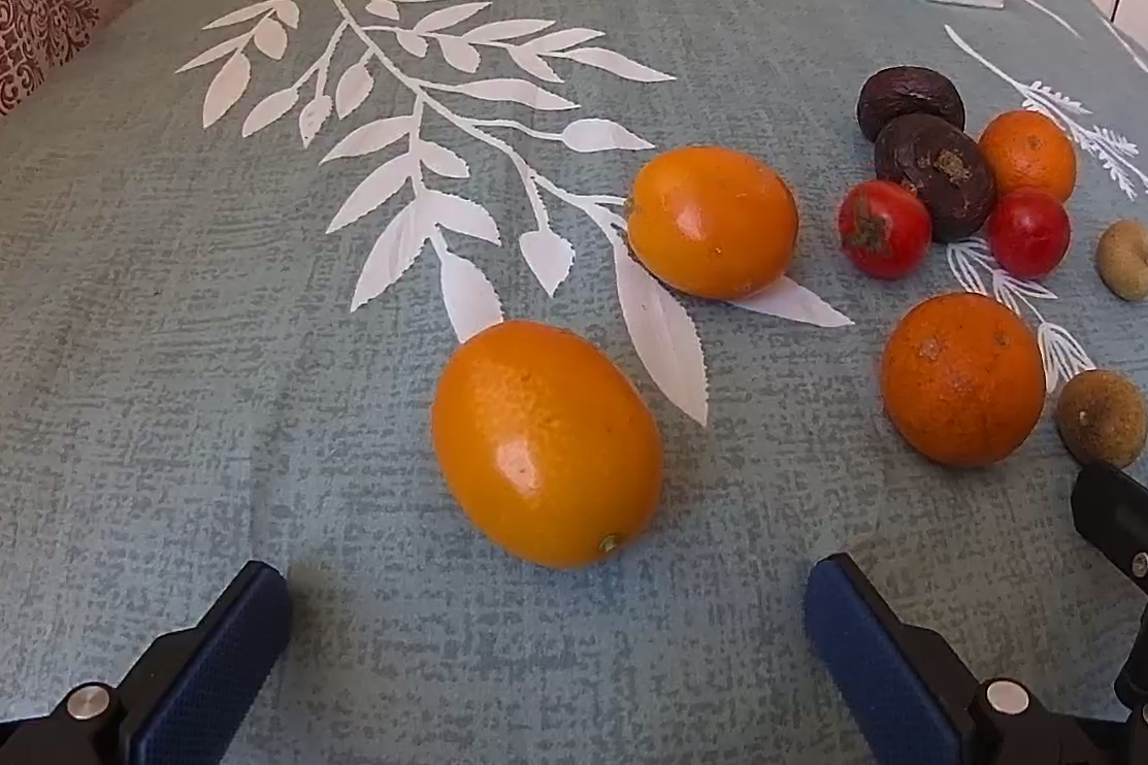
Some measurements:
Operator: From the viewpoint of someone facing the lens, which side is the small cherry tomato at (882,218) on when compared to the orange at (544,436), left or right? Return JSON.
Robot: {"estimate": "left"}
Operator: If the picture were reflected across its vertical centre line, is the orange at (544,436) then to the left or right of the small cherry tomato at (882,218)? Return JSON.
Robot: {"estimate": "right"}
